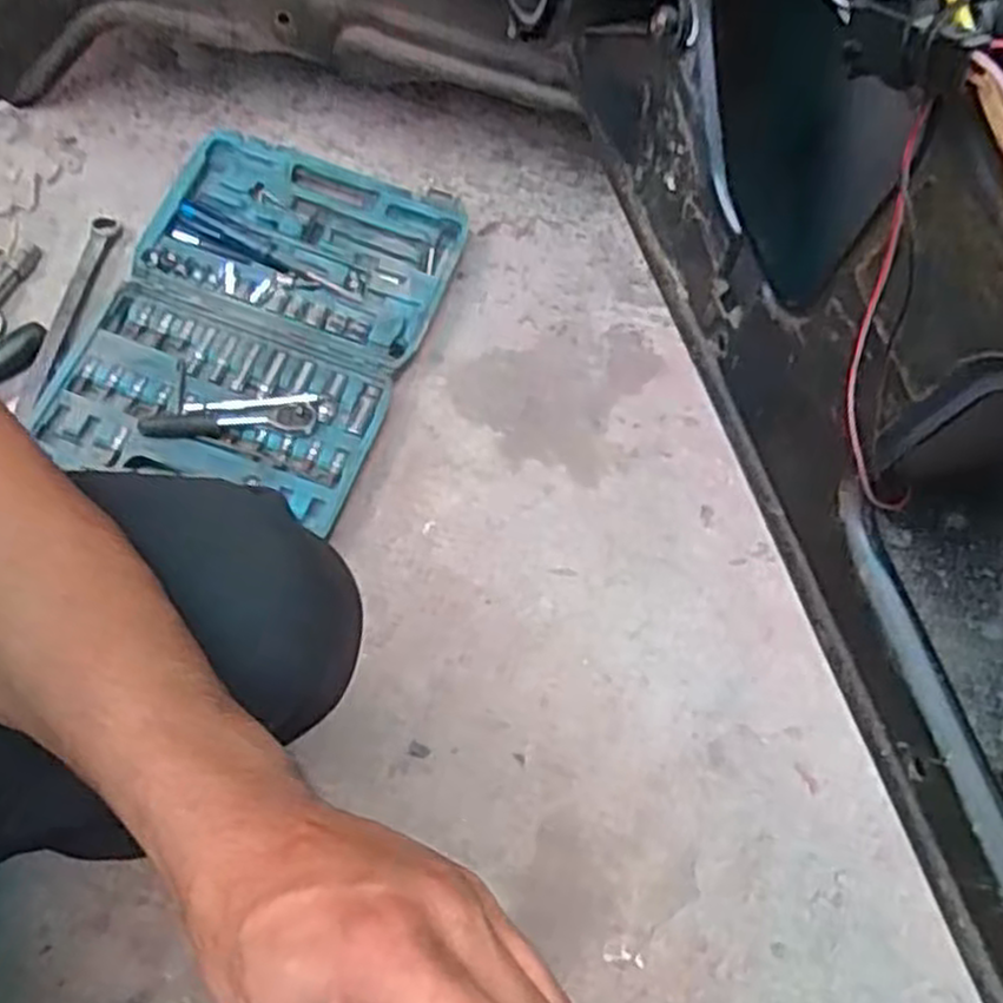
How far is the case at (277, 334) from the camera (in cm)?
85.6
